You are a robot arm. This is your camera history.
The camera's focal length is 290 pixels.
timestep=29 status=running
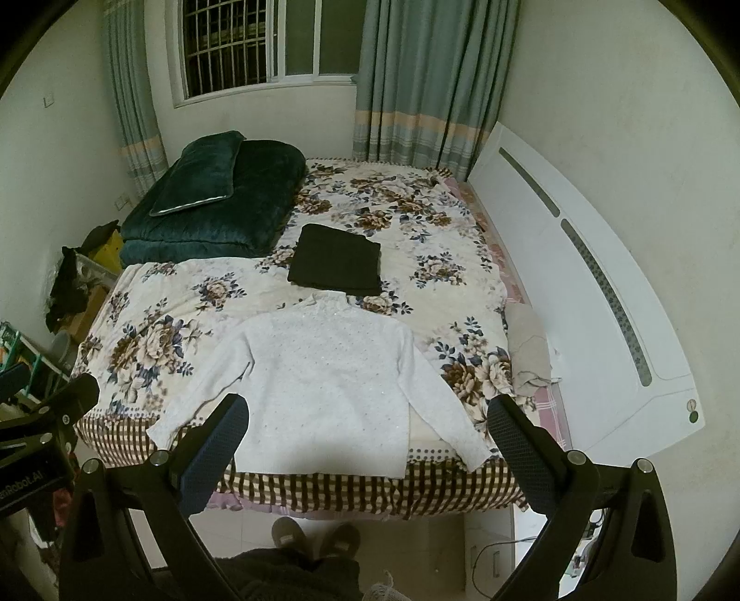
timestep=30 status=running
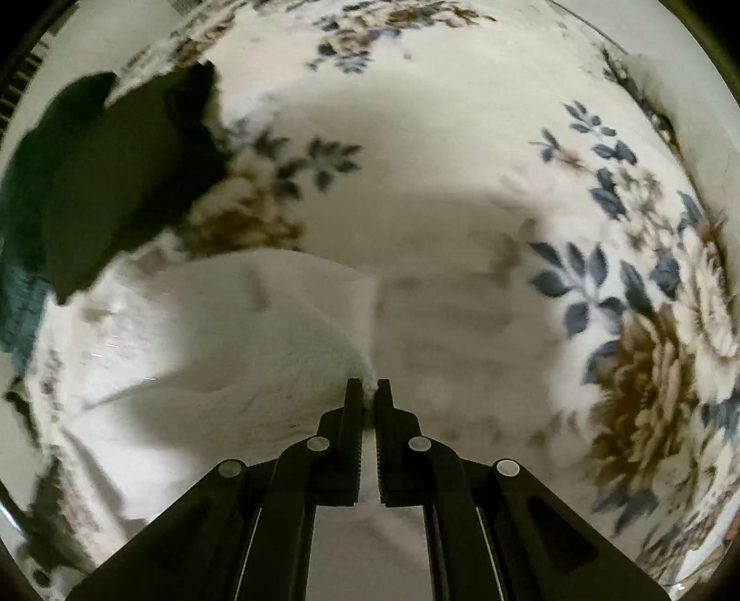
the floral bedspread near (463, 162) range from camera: 4.9 inches
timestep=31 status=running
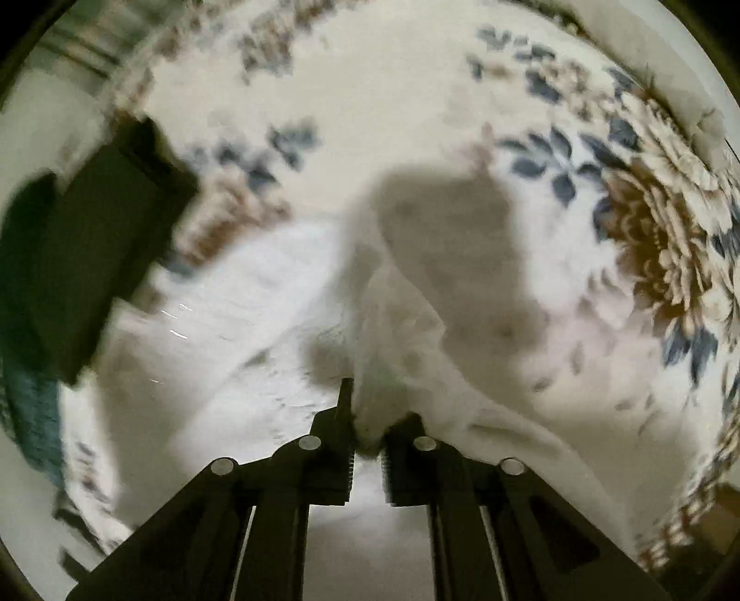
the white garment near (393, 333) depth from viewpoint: 4.1 inches
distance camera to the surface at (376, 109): 4.6 inches
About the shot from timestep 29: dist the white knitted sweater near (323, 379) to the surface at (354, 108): 62.2 inches
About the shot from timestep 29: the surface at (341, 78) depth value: 49.8 inches
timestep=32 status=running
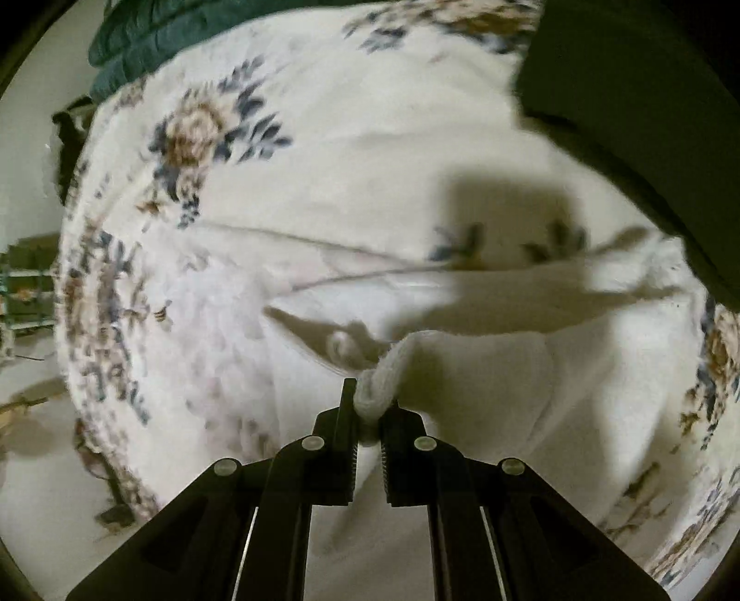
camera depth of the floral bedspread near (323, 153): 5.2 inches
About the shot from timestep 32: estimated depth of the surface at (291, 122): 5.4 inches
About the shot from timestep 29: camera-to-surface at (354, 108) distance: 55.2 inches
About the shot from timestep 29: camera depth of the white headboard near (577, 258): 30.1 inches
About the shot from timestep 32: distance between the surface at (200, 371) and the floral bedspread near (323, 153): 6.4 inches
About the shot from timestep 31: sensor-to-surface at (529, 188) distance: 4.1 inches
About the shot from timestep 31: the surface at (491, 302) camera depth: 4.2 inches
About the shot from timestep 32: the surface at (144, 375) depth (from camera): 7.4 inches
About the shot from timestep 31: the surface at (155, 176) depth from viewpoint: 4.8 inches
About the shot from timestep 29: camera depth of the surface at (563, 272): 33.0 inches
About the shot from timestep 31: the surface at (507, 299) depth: 4.1 inches
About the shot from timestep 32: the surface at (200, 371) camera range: 6.8 inches
